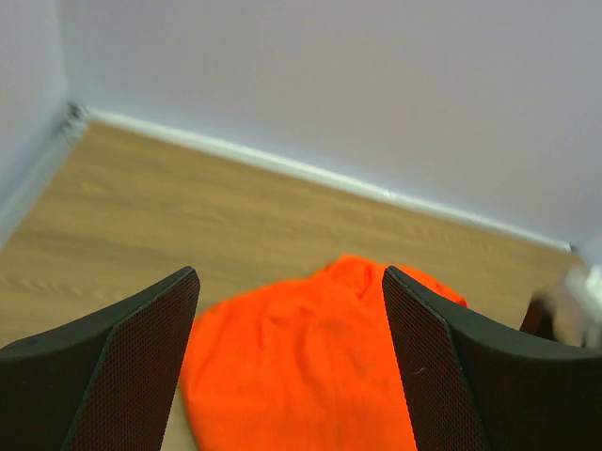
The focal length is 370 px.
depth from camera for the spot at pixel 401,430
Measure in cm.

Approximately 42.9 cm.

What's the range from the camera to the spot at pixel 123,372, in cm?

9.0 cm from the camera.

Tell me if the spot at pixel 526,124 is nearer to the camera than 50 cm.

Nope.

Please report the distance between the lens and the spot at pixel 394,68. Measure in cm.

Estimated at 59.8 cm.

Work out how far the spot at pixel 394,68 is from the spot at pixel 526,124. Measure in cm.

Looks like 28.4 cm.

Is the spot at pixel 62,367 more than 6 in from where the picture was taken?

Nope.

